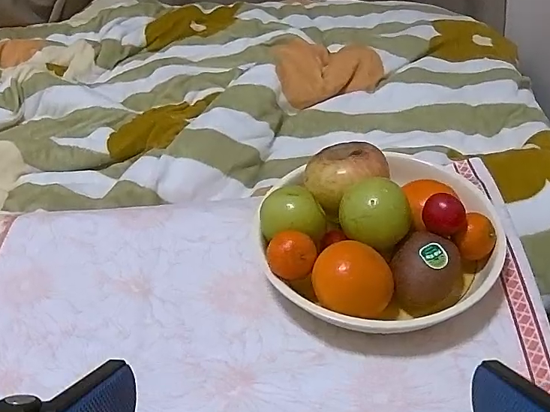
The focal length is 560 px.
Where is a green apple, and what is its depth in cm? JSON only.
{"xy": [373, 215], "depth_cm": 40.4}
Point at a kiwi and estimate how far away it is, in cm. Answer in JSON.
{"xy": [427, 265], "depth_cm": 39.2}
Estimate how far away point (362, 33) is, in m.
1.199
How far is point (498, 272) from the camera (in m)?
0.397
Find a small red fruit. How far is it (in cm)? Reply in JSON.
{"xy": [443, 215], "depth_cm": 40.7}
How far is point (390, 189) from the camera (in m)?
0.411
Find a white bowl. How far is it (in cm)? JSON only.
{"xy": [406, 166], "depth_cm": 50.3}
